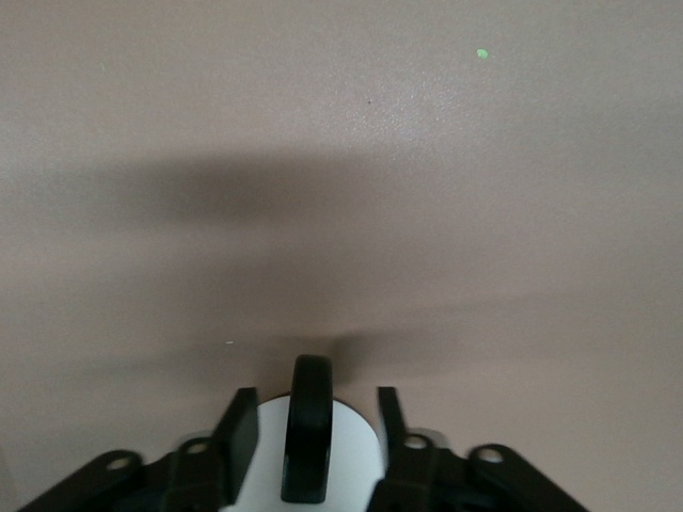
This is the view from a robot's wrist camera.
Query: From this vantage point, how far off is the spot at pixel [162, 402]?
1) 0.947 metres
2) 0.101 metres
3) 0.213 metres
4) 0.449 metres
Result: 3
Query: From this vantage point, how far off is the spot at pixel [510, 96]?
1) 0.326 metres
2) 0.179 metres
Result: 2
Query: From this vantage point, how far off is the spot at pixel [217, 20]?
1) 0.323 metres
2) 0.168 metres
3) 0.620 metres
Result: 2
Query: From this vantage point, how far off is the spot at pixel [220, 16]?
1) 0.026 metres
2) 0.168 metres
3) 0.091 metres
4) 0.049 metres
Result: 2
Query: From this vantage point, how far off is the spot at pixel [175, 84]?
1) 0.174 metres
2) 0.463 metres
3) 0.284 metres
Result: 1
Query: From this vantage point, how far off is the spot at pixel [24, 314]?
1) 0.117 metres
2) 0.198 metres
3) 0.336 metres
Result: 2
